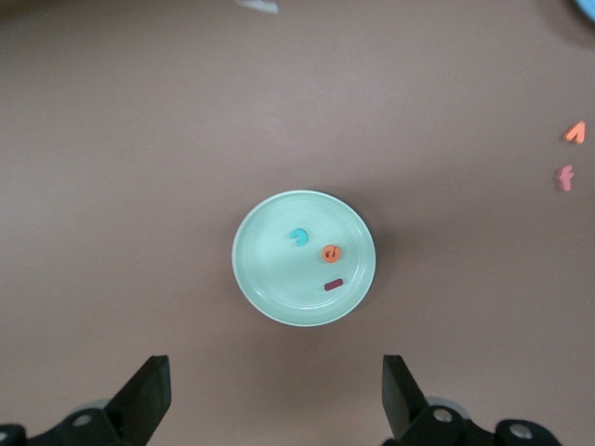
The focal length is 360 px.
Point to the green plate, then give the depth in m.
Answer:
[270, 269], 0.524 m

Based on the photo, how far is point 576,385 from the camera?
54.2cm

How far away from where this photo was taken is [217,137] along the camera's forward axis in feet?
1.620

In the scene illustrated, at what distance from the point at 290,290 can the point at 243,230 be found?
11.3 cm

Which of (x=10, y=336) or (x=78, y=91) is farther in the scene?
(x=10, y=336)

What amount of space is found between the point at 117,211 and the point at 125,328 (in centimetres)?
18.8

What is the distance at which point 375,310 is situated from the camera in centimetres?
53.5

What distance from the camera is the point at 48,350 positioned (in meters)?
0.584

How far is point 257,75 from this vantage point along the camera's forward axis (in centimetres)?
47.4

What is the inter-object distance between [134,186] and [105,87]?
137mm

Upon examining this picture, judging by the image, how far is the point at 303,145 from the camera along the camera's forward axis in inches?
19.27

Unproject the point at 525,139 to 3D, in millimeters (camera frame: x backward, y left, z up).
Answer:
(-471, -297, 115)

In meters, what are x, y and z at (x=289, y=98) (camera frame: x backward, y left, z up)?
(-0.478, 0.014, 0.170)

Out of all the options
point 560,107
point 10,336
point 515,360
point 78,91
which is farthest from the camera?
point 10,336

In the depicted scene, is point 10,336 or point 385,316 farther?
point 10,336

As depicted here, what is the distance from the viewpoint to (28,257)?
550 mm

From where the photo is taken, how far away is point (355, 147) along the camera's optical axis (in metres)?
0.486

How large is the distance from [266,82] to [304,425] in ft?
1.738
